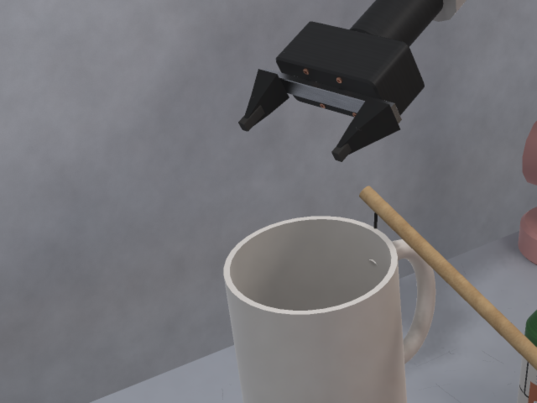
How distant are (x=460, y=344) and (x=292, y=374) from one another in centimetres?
60.9

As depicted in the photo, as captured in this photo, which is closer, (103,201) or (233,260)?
(233,260)

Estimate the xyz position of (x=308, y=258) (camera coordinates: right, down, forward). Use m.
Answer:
(0.021, 0.029, 0.636)

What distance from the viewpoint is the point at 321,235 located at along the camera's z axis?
62.9cm

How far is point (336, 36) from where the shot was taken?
92.6 cm

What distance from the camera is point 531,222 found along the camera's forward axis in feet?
4.307

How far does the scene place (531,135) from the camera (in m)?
1.273

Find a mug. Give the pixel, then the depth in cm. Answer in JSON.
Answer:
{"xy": [329, 338], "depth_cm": 56.3}

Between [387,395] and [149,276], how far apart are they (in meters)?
0.718

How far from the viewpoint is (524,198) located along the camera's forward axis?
1654 mm

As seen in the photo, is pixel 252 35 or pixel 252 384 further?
pixel 252 35

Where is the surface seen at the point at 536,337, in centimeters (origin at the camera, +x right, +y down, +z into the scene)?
(21.2, 10.7, 97.4)

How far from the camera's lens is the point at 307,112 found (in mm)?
1349

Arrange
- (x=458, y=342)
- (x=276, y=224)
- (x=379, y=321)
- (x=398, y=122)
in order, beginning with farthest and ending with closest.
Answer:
(x=458, y=342) → (x=398, y=122) → (x=276, y=224) → (x=379, y=321)

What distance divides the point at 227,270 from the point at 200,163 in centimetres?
69.4

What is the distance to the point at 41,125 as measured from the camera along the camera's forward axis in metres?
1.145

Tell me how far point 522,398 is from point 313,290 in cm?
42.1

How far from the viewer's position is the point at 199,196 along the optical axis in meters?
1.295
